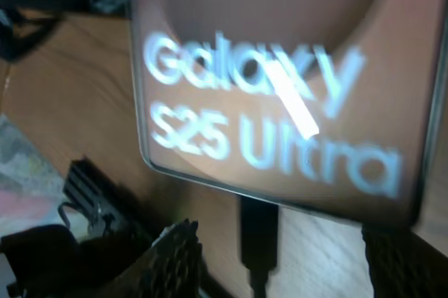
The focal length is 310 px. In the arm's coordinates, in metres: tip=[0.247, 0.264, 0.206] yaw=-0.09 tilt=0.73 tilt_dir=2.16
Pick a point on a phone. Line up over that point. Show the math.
Phone: pixel (290, 46)
Going straight down, the gripper lands at: (386, 190)
Offset right in the picture ≈ 0.022 m, ignoring height (the point only appears left of the landing spot because of the viewpoint)
Offset up in the picture ≈ 0.047 m
Picture right, in the arm's axes = (cos(yaw), sin(yaw)) = (cos(-0.09), sin(-0.09)) = (0.996, -0.090)
Picture up, in the arm's axes = (-sin(yaw), cos(yaw)) = (0.090, 0.996)
Move = offset right × picture right + offset up × picture up = 0.022 × (0.996, -0.090) + 0.047 × (0.090, 0.996) = (0.026, 0.045) m
New position = tip + move = (0.247, 0.264) + (0.026, 0.045) = (0.273, 0.309) m
Distance to move = √(0.026² + 0.045²) = 0.052 m
Lined up before moving (within 0.02 m)? 0.052 ≥ 0.02, so no
